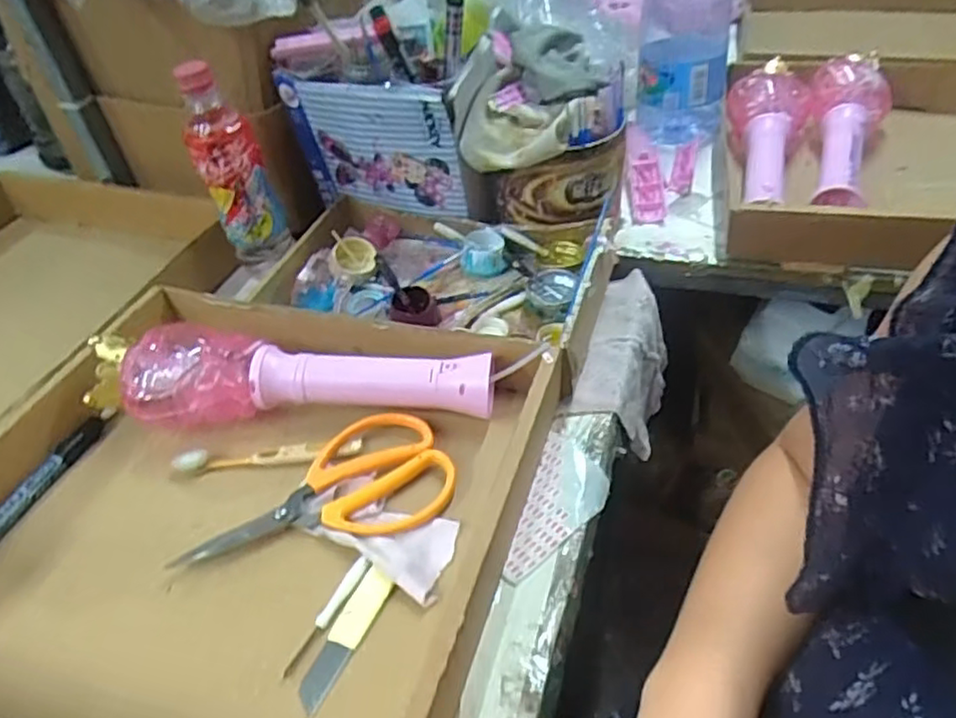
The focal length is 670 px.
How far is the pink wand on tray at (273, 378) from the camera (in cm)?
52.1
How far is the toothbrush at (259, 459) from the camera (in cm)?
49.9
